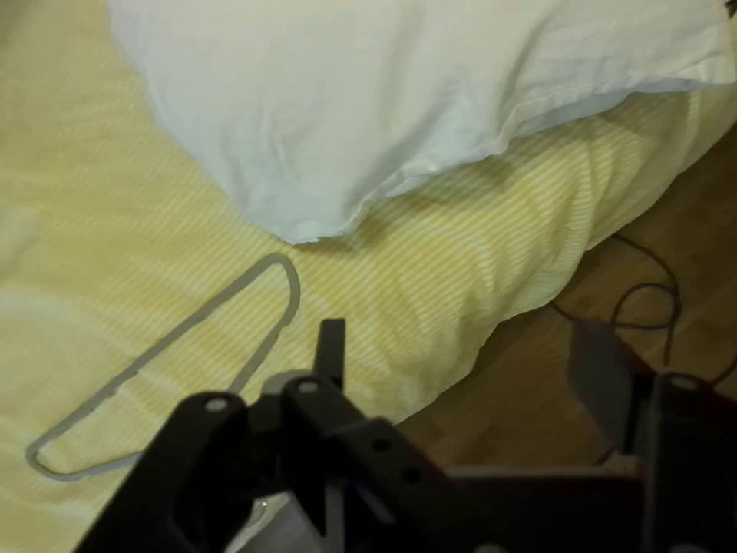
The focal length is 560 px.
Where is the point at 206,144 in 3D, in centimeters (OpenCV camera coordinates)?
(-14.0, -11.4, 48.6)

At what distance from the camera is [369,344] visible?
57.2 centimetres

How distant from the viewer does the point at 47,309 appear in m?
0.626

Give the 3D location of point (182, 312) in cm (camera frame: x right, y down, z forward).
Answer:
(-19.8, 3.8, 59.6)

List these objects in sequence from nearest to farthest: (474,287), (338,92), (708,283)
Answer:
1. (338,92)
2. (474,287)
3. (708,283)

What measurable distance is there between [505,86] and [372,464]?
1.101ft

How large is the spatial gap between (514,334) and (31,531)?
40.58 inches

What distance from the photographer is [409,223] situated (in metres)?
0.553

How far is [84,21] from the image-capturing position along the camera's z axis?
0.610 m

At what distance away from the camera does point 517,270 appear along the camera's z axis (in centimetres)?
56.9

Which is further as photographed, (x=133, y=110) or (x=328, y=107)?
(x=133, y=110)

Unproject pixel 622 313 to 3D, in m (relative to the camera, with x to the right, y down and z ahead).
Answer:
(0.587, 0.086, 1.312)

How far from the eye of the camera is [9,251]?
2.075 ft

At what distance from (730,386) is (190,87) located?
1.330 metres

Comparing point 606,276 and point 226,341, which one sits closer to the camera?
point 226,341

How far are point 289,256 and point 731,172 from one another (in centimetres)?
110.5

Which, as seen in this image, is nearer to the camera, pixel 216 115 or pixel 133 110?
pixel 216 115

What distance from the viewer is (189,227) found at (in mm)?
587

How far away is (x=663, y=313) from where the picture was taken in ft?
4.245

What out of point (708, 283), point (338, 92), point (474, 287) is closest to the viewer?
point (338, 92)

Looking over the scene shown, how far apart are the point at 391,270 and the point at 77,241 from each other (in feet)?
1.145

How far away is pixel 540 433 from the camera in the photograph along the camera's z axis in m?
1.372

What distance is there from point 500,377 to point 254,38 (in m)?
1.097
